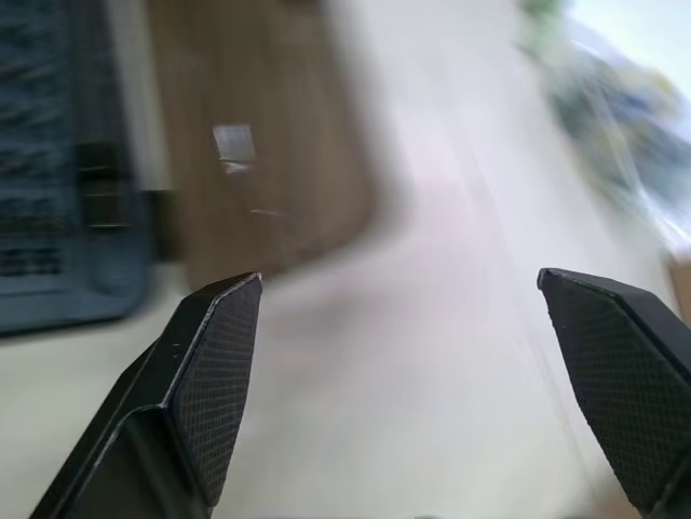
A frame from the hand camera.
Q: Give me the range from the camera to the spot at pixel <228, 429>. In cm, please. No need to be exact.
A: Depth: 8 cm.
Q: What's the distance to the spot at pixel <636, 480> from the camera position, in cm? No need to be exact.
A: Depth: 7 cm.
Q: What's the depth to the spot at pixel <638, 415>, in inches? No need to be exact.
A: Approximately 3 in.
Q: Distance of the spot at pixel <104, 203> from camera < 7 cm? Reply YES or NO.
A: NO
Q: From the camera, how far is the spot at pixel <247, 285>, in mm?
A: That's 91 mm.
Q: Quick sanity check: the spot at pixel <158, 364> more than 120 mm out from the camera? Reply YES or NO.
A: NO
